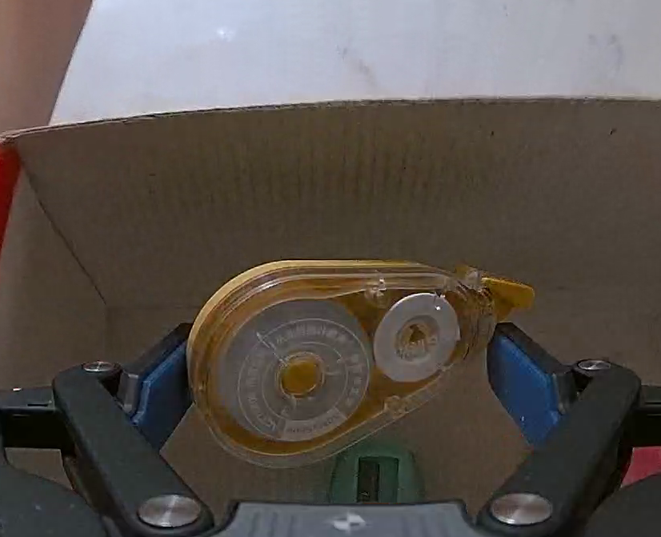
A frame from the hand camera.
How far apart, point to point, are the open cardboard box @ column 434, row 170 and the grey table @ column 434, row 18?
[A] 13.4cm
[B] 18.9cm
[B]
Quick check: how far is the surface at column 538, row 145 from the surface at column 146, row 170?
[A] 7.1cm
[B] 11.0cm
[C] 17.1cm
[B]
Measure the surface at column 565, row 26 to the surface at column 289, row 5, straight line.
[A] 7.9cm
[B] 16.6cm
[B]
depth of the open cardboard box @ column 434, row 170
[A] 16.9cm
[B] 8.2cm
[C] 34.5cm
[A]
